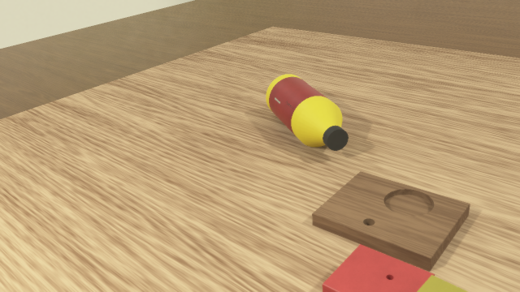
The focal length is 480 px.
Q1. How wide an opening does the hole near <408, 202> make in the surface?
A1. 0.05 meters

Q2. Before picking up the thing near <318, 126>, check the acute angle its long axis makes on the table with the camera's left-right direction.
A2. 72 deg

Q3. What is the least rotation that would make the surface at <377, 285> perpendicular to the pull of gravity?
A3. 0 deg

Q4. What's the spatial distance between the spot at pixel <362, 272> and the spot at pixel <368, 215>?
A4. 0.10 meters

